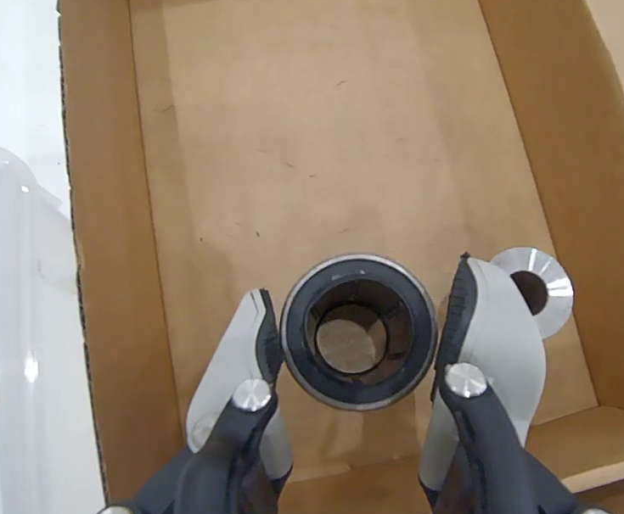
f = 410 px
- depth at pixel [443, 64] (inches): 9.0
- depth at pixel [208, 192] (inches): 8.6
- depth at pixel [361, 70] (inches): 9.1
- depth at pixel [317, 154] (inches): 8.7
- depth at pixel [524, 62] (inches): 8.0
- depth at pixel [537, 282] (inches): 5.8
